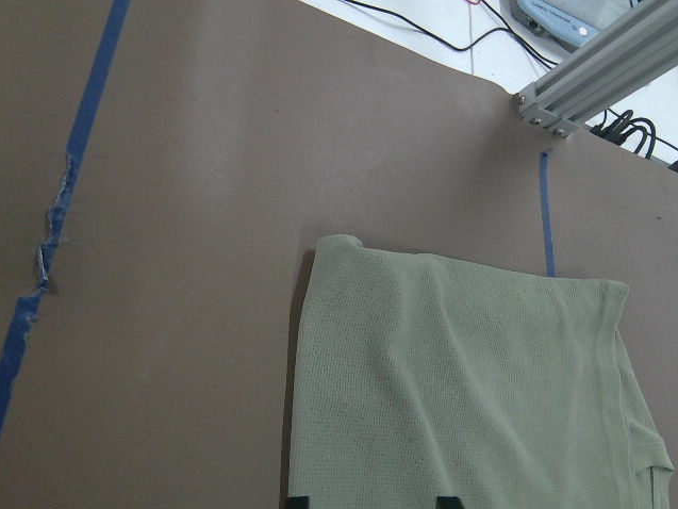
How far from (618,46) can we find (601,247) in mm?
194

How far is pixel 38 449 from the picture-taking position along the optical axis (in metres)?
0.245

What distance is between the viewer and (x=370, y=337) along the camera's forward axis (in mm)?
348

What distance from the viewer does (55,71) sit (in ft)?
1.010

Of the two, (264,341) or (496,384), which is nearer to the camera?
(264,341)

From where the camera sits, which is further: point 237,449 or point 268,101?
point 268,101

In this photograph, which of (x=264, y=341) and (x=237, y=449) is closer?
(x=237, y=449)

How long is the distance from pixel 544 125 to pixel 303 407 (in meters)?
0.375

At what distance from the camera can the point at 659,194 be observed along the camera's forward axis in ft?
1.914

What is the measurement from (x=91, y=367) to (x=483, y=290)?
294mm

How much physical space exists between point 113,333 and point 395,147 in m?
0.260

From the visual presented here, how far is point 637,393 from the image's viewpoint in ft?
1.497

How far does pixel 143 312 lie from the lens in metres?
0.287

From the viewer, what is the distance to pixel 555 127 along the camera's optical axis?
1.654ft

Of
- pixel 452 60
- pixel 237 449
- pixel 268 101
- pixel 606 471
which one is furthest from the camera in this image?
pixel 452 60

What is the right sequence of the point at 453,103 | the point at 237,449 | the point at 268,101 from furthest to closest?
the point at 453,103, the point at 268,101, the point at 237,449

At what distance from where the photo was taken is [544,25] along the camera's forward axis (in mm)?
740

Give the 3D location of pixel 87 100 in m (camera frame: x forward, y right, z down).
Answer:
(0.311, -0.158, -0.097)

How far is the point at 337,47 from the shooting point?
42.1 cm

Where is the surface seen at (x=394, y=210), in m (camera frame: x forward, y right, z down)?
(0.395, 0.044, -0.035)

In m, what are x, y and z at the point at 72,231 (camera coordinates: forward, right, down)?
(0.283, -0.152, -0.013)

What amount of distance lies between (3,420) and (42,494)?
4.1 cm

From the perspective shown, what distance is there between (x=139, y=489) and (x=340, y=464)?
11.7 cm
